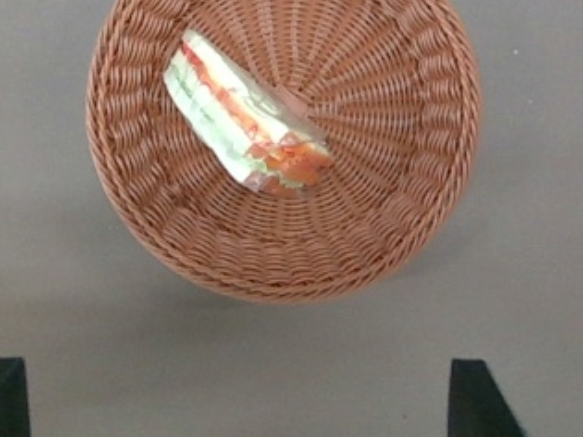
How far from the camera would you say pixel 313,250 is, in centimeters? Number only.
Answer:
58.6
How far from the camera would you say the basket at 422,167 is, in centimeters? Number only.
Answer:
56.4
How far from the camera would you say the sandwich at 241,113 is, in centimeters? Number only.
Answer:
47.6
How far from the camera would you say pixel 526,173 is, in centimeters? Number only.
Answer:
59.5
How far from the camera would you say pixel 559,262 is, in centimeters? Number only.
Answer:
61.5
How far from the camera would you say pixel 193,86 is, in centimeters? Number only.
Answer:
51.8
